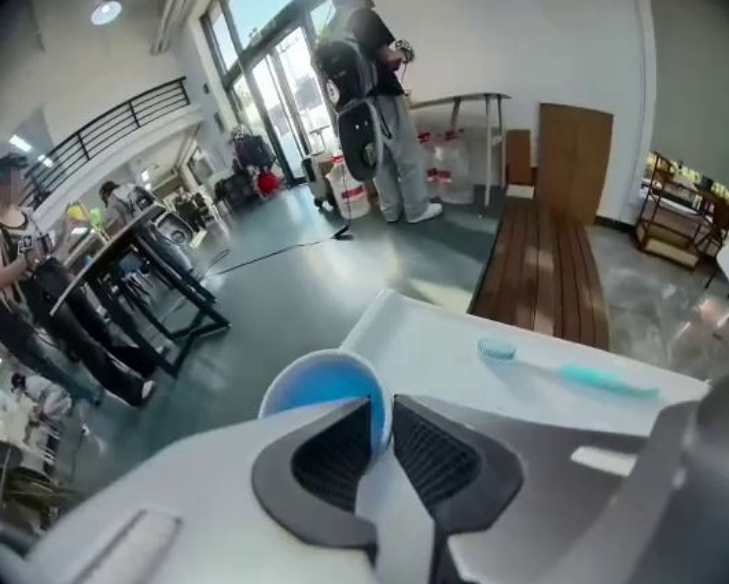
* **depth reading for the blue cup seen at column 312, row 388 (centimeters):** 12.4
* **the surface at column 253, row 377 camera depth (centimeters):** 83.6
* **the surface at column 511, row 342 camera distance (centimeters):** 15.2
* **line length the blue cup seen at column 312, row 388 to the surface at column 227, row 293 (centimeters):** 166.8
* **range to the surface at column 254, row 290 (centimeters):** 133.9
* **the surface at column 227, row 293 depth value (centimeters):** 144.9
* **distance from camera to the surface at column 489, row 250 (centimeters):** 96.2
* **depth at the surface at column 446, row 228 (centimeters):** 121.3
